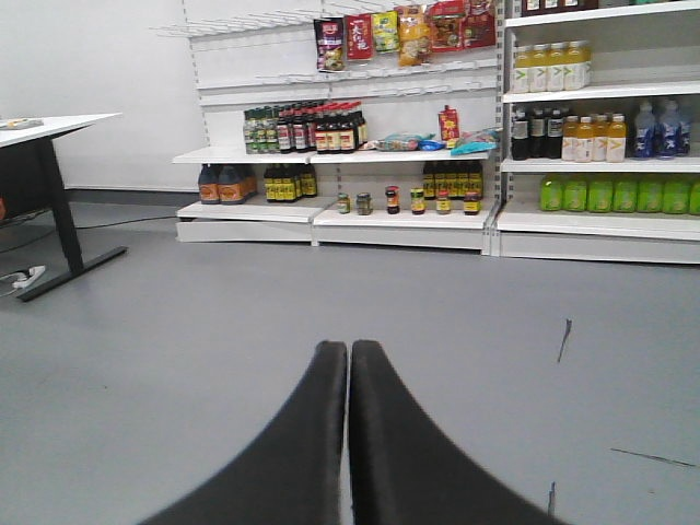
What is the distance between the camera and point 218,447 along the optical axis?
1468mm

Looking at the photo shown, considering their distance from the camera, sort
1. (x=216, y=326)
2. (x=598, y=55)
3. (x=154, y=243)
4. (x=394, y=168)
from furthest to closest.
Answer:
(x=154, y=243)
(x=394, y=168)
(x=598, y=55)
(x=216, y=326)

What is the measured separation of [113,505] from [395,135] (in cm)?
199.3

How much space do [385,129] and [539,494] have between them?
6.729 ft

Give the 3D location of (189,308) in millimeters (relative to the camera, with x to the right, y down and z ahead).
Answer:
(-660, 265, 2281)

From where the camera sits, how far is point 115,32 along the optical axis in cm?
331.2

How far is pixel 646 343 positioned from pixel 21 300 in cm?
259.2

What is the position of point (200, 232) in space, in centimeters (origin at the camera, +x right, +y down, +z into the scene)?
(-83.3, -7.8, 308.6)

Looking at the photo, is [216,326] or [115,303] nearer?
[216,326]

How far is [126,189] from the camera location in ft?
12.64

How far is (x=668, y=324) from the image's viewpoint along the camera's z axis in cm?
179.6

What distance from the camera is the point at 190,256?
286.6 centimetres

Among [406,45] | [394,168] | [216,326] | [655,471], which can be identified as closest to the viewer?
[655,471]

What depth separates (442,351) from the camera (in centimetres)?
178.0

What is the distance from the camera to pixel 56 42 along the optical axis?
138.49 inches

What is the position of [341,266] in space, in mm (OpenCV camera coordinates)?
(-25, 95, 2528)

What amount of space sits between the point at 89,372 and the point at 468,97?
6.666 feet

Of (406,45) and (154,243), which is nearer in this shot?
(406,45)

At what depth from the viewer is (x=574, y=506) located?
117.2 centimetres

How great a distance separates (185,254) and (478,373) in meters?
1.82

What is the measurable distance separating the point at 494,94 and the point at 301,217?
1.13 meters

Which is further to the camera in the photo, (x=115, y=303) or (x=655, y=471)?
(x=115, y=303)

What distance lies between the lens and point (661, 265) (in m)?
2.19
